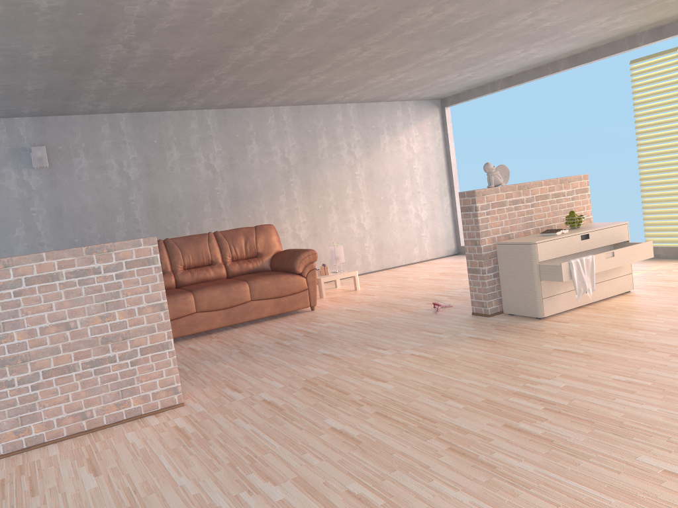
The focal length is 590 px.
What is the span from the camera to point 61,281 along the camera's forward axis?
3276mm

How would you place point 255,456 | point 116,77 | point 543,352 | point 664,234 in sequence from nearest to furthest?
point 255,456 < point 543,352 < point 116,77 < point 664,234

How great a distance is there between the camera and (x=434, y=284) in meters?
6.90

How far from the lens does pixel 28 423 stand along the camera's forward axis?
10.5 feet

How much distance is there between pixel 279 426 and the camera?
10.0 feet

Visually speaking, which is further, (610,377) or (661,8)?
(661,8)

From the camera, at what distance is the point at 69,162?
6614mm

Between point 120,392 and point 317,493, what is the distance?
5.42 feet

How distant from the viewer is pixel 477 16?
4.84m

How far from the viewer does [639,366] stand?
324cm

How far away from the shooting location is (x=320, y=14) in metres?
4.24

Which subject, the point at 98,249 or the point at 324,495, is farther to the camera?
the point at 98,249

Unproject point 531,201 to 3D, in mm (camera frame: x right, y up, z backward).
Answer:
(1668, 457, -5093)

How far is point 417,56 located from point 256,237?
2608 millimetres

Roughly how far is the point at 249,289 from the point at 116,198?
2.23 meters

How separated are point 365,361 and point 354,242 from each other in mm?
4515

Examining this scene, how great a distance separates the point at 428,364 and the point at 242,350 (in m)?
1.76

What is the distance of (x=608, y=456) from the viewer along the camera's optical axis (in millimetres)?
2286

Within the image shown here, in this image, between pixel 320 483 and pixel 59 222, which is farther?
pixel 59 222

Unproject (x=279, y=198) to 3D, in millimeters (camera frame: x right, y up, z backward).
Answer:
(-805, 752, -7888)

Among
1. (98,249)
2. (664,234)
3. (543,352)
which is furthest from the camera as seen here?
(664,234)

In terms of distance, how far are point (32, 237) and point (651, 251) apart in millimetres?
6157

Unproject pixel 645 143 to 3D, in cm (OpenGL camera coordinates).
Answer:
(339, 123, -650)
